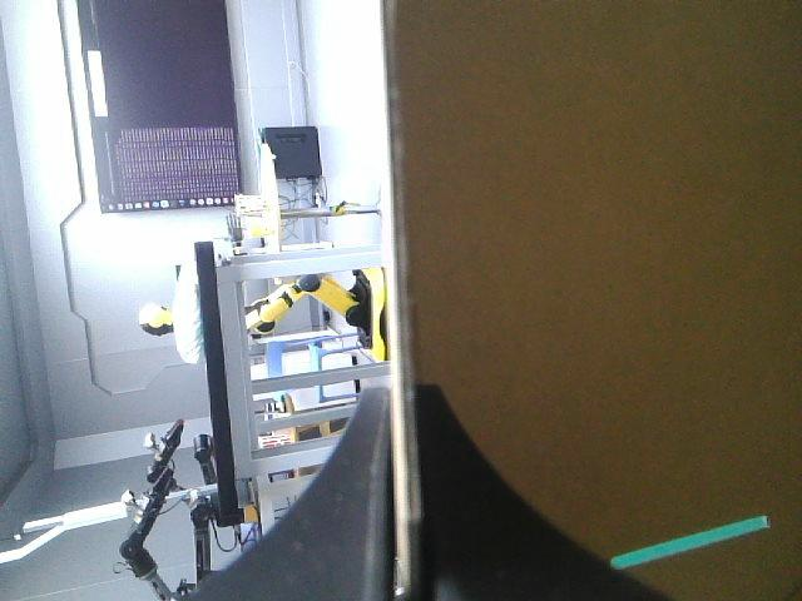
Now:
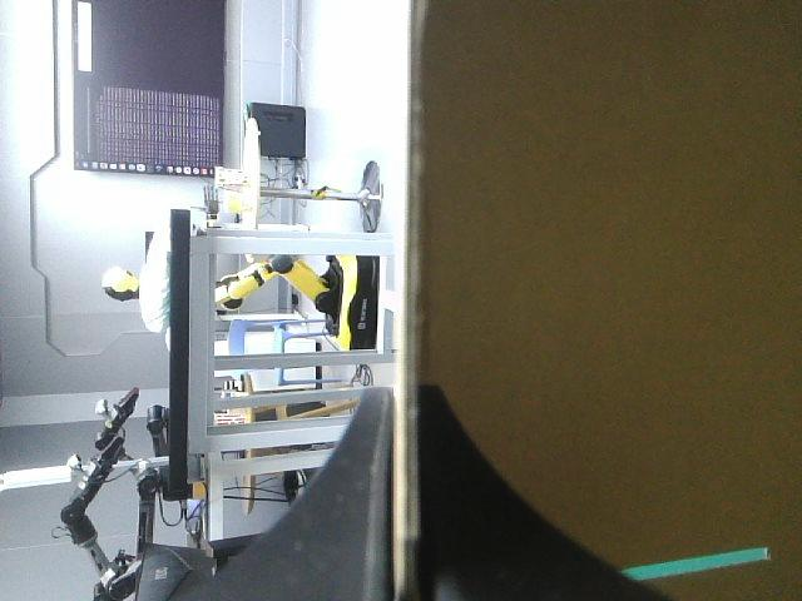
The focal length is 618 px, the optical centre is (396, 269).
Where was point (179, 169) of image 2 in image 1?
[202, 201]
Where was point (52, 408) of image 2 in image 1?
[103, 447]
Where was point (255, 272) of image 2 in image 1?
[283, 293]
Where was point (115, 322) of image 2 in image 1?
[156, 357]
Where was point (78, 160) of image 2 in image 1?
[104, 204]
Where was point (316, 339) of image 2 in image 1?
[351, 354]
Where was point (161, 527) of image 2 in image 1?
[217, 554]
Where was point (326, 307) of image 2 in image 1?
[357, 320]
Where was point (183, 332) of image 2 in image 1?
[218, 360]
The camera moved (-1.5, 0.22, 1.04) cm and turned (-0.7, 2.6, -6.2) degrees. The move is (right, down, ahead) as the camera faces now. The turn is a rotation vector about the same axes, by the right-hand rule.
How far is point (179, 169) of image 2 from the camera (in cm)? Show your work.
Match in image 1: (202, 201)
Lens distortion: small
With the camera's turn undone = (202, 201) rotated by (0.7, -2.6, 6.2) degrees = (180, 170)
Shift in x = 180 - 179 = 1 px, too small to triangulate
Depth by eye ≈ 525.3 cm
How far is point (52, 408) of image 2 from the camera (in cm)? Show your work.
Match in image 1: (103, 447)
Lens distortion: small
With the camera's turn undone = (103, 447) rotated by (0.7, -2.6, 6.2) degrees = (51, 408)
Shift in x = 51 - 52 = -1 px, too small to triangulate
Depth by eye ≈ 517.6 cm
